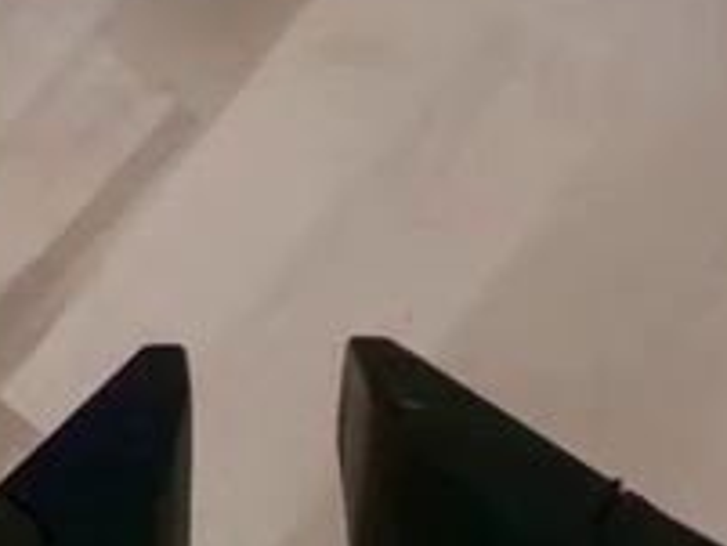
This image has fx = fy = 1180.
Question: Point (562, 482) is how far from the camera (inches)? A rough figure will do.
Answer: From the viewpoint of this photo, point (562, 482) is 3 in away.

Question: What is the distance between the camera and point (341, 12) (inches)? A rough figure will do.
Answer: Looking through the camera, point (341, 12) is about 14 in away.

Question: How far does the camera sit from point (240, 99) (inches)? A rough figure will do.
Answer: The z-distance from the camera to point (240, 99) is 14 in.

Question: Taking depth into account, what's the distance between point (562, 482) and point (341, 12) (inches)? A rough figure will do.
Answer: A straight line from point (562, 482) to point (341, 12) would be 12 in long.

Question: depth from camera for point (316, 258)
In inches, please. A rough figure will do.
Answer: The estimated depth of point (316, 258) from the camera is 14 in.

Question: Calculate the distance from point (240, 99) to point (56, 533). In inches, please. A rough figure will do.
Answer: The real-world distance between point (240, 99) and point (56, 533) is approximately 12 in.

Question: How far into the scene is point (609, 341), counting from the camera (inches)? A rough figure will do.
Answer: Point (609, 341) appears at a camera distance of 14 in.

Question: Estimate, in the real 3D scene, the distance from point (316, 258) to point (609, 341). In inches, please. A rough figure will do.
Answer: Measured point to point, point (316, 258) and point (609, 341) are 3 in apart.

